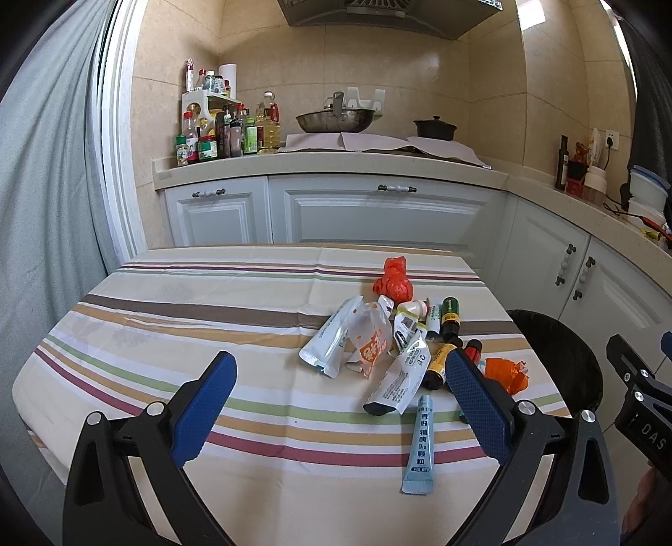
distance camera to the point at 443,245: 33.0 inches
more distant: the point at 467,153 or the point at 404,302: The point at 467,153
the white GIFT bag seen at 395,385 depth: Not in view
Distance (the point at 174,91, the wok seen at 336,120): 26.0 inches
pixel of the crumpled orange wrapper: 504,374
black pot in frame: Yes
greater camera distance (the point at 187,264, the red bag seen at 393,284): The point at 187,264
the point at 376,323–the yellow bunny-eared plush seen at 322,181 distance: Not visible
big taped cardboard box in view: No
